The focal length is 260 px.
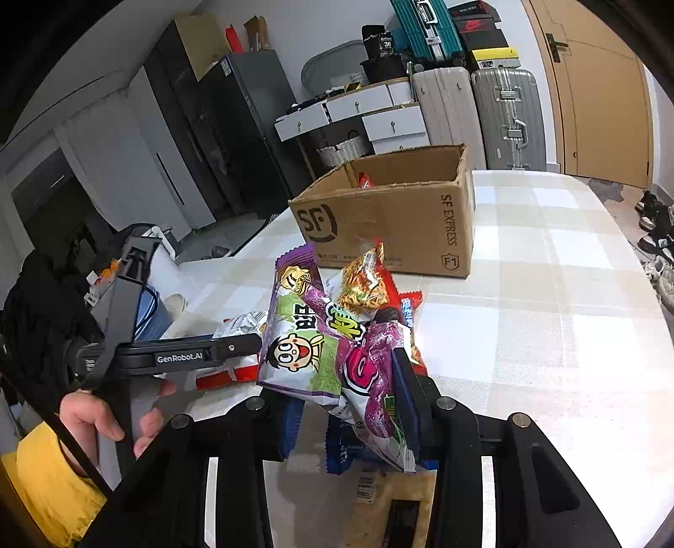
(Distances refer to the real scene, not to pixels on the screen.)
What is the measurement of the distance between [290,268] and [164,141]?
12.657 feet

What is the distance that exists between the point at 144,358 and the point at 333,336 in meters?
0.15

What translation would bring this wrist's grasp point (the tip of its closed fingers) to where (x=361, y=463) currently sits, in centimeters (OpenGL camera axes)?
(0.8, -9.7, -4.1)

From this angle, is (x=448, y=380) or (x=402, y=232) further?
(x=402, y=232)

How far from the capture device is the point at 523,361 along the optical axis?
0.630ft

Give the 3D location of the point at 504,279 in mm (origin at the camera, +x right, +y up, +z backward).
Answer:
(187, 15, -272)

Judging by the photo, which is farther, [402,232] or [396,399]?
[402,232]

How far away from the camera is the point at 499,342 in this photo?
218 mm

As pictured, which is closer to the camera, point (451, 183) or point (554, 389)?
point (554, 389)

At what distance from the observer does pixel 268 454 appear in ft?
0.21

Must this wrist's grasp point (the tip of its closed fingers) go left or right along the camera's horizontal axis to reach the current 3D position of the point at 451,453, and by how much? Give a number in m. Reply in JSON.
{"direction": "right", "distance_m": 0.026}

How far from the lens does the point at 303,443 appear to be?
8.10 inches

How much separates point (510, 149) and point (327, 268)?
5.181 ft

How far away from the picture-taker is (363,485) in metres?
0.15

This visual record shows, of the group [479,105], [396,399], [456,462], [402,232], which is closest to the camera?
[456,462]

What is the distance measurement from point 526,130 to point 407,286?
1.58 meters

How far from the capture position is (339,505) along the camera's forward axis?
152 mm

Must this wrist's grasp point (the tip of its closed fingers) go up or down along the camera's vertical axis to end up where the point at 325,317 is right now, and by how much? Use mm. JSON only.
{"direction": "up", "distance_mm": 25}

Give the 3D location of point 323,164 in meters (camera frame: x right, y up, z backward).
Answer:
(-0.226, 1.088, -2.013)

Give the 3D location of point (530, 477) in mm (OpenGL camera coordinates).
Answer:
(48, -49, -42)

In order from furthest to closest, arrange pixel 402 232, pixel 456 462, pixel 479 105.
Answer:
pixel 479 105 → pixel 402 232 → pixel 456 462

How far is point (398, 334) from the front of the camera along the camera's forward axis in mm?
122

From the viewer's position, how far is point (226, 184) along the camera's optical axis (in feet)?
8.29

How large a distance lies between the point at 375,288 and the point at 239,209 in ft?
9.89

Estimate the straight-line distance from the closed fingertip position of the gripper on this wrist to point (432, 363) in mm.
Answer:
130

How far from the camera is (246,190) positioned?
245.3 cm

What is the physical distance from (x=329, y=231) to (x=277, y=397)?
11.27 inches
